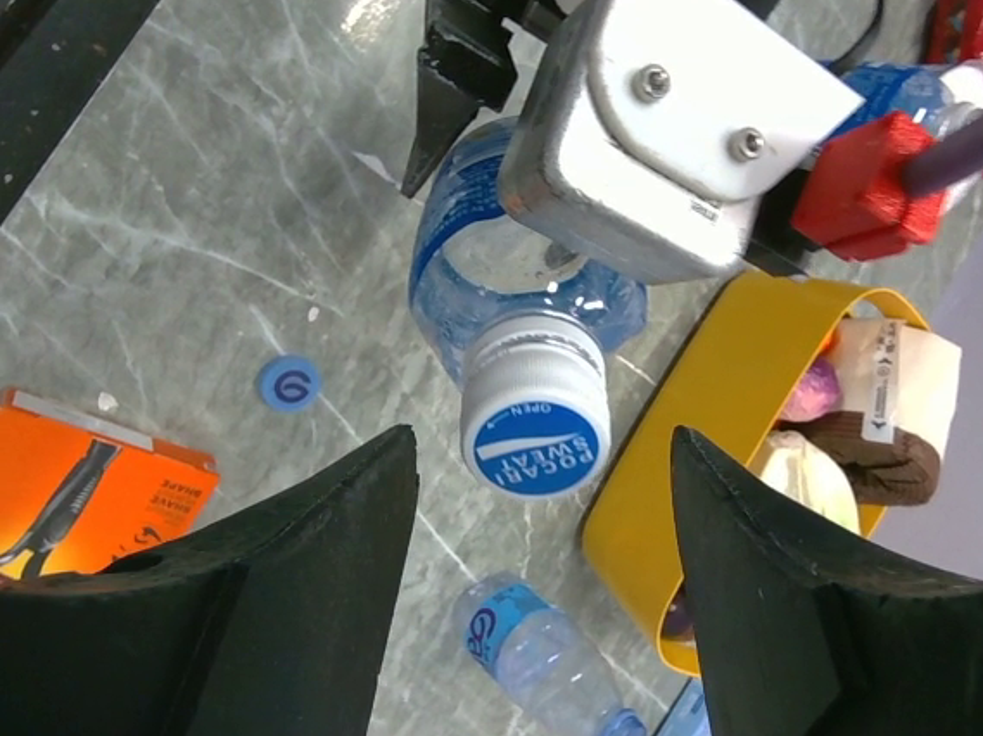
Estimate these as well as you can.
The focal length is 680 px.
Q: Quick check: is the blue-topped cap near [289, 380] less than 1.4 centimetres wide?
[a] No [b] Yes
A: a
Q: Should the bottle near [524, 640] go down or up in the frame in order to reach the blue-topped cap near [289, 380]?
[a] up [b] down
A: a
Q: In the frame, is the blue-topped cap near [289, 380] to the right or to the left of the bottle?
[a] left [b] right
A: a
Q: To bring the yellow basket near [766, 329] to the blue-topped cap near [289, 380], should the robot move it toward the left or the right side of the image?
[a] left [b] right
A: a
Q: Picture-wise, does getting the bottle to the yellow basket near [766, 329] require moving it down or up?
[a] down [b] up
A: b
